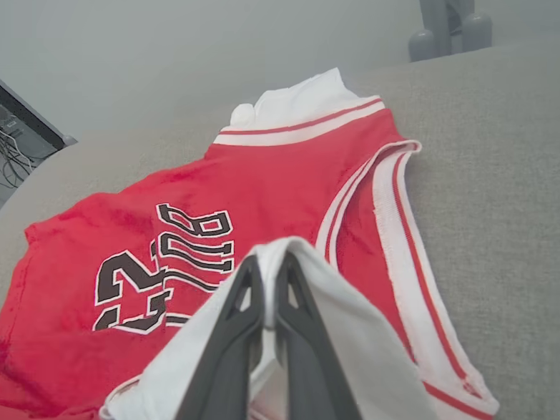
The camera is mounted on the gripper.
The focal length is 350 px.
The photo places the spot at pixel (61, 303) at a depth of thirty centimetres.
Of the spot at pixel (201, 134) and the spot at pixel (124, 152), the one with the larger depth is the spot at pixel (124, 152).
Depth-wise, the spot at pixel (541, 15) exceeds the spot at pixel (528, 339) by thirty-four centimetres.
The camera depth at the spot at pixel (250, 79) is seventy-one centimetres.
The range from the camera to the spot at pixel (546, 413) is fourteen centimetres.
